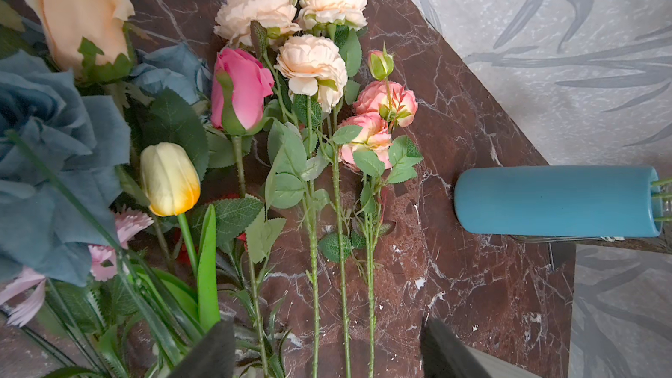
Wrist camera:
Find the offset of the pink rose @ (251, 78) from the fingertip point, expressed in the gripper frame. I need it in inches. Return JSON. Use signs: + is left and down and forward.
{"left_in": 2.2, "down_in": -2.0, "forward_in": 5.9}
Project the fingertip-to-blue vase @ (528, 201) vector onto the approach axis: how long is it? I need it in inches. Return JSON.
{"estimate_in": 10.1}
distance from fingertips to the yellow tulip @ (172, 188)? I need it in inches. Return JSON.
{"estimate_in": 5.2}
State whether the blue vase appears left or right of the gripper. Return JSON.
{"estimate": "right"}
